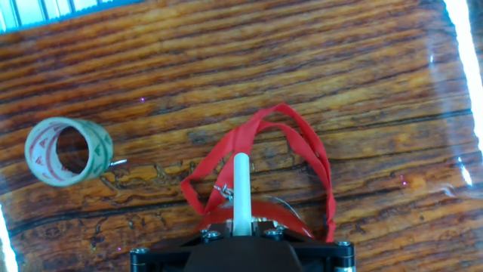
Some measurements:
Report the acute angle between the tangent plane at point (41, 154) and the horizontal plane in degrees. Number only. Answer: 90
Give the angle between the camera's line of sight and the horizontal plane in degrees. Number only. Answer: 88
